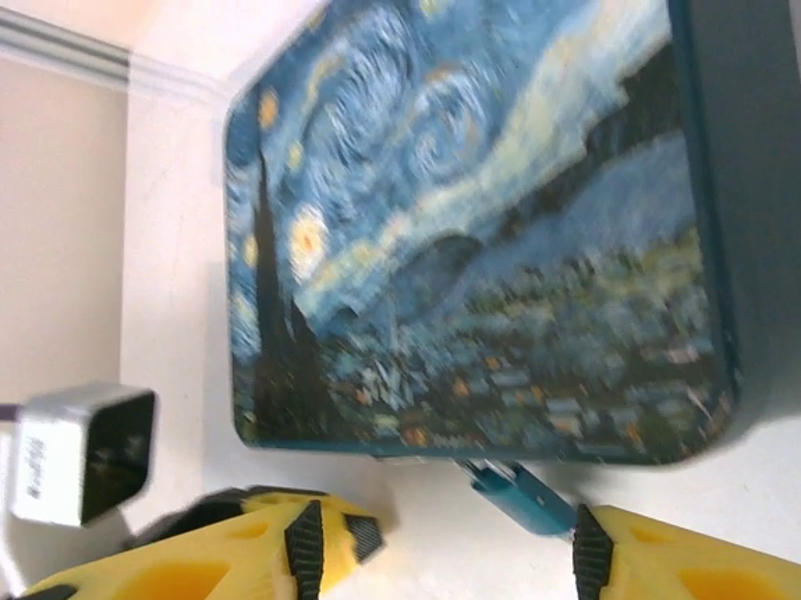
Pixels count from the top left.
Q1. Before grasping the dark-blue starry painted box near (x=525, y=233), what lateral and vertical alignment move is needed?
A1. Needs 14 millimetres right and 43 millimetres up to point at the dark-blue starry painted box near (x=525, y=233).

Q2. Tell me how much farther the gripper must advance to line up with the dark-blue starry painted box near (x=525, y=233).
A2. The dark-blue starry painted box near (x=525, y=233) is 33 millimetres ahead.

